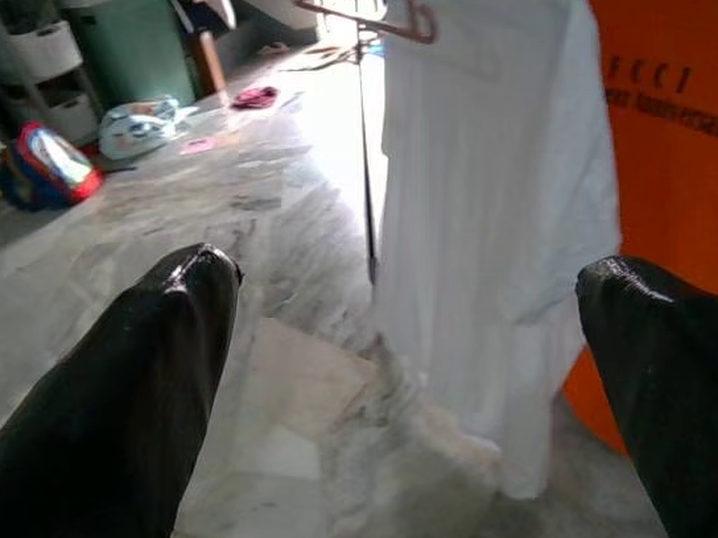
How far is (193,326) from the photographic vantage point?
81mm

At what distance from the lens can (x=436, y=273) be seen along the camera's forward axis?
2.404 ft

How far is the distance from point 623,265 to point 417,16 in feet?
1.593

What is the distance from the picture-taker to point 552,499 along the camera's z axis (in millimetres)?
825

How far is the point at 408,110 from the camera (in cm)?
65.1

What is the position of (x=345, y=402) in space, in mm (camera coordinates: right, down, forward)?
(-26, 249, 1002)

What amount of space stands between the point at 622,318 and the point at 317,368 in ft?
3.345

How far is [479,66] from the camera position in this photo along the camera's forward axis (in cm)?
50.7

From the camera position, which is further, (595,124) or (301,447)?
(301,447)

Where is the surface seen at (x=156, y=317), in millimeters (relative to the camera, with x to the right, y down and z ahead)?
(-27, 7, 73)

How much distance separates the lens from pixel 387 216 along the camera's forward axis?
814 mm

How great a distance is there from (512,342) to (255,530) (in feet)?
1.768

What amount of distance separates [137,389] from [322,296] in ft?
3.901

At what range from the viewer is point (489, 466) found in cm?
87.2

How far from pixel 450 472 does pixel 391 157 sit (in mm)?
515

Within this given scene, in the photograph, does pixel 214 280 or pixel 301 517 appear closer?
pixel 214 280

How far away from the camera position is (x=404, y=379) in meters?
1.023

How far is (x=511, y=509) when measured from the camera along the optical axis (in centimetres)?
82.3

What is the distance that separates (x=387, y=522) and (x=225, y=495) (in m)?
0.277

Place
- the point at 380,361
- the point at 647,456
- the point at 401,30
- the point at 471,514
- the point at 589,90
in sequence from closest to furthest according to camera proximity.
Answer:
the point at 647,456, the point at 589,90, the point at 401,30, the point at 471,514, the point at 380,361

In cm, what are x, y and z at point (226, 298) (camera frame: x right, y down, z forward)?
(-2.4, 0.5, 9.8)

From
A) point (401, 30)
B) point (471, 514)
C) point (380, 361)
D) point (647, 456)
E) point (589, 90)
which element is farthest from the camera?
point (380, 361)

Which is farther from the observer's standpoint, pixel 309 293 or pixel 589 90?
pixel 309 293
